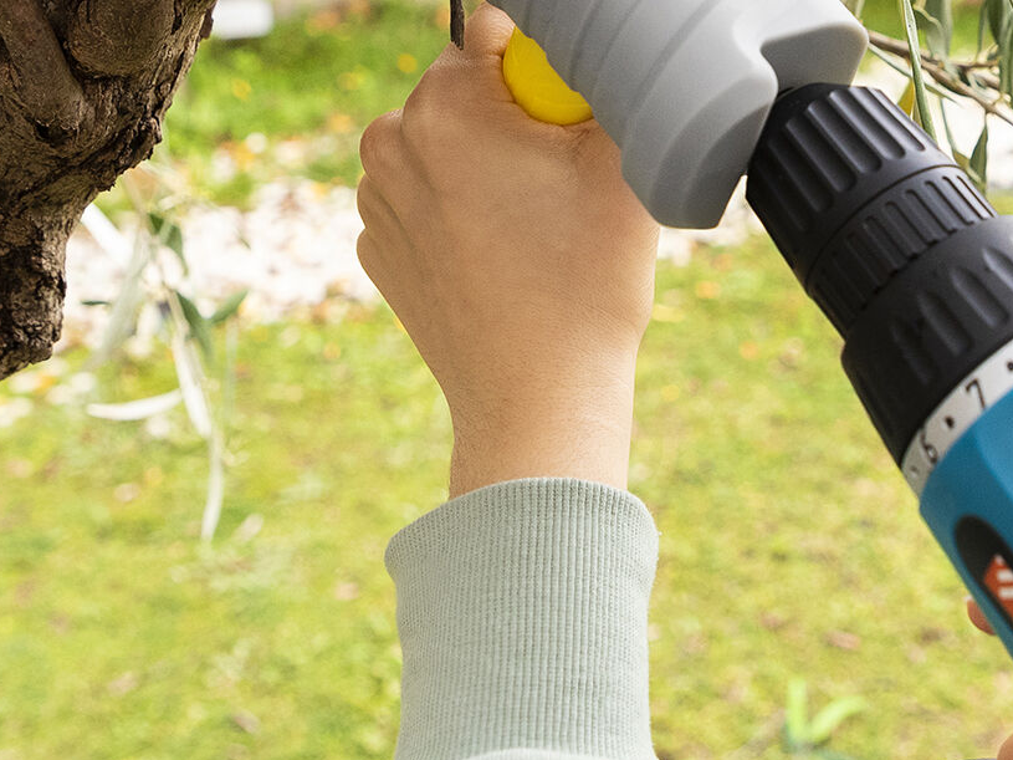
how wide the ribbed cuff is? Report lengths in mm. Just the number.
80
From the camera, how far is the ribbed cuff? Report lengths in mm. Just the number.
555
